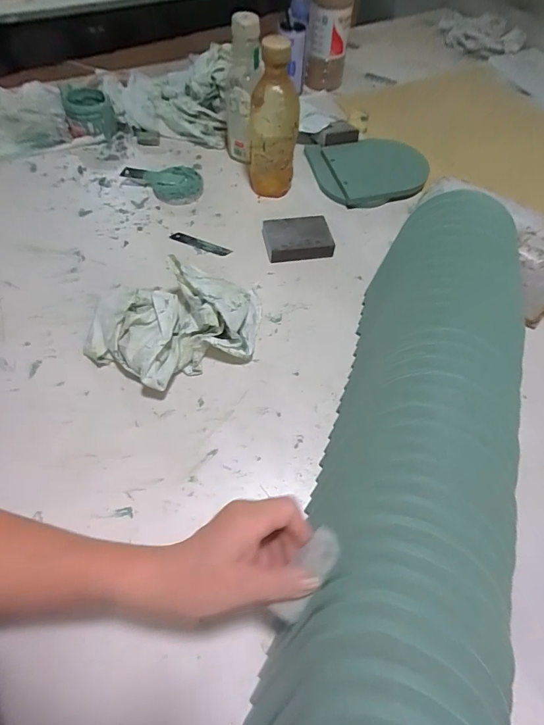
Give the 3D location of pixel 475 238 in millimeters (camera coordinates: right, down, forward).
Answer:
(234, -143, 444)

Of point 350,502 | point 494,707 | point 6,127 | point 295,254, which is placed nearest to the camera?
point 494,707

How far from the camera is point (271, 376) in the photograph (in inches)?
19.63

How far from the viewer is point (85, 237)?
1.987 ft

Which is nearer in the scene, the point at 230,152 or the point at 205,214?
the point at 205,214

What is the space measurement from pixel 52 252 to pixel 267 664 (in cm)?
60.2

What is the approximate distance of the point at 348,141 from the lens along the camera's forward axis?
2.380 feet

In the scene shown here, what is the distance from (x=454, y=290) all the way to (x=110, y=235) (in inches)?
20.19

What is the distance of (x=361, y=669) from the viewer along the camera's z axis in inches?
10.07

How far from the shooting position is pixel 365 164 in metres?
0.68

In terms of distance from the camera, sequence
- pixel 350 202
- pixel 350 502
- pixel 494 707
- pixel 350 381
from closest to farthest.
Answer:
pixel 494 707 < pixel 350 502 < pixel 350 381 < pixel 350 202

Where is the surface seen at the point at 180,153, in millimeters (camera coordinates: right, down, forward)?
(-169, -384, 708)

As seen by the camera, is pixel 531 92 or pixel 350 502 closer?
pixel 350 502

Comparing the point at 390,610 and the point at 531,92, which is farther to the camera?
the point at 531,92

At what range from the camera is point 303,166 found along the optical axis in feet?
2.25

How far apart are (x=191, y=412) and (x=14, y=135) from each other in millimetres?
710

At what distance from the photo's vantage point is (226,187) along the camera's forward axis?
2.263 feet

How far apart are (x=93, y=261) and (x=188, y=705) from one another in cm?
55.1

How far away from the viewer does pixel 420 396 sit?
35.3 centimetres

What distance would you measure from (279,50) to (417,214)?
0.28 metres

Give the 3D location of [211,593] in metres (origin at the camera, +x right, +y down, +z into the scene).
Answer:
(-0.043, 0.163, 0.272)

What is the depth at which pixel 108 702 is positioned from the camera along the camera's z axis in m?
0.32

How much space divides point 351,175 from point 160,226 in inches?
13.44
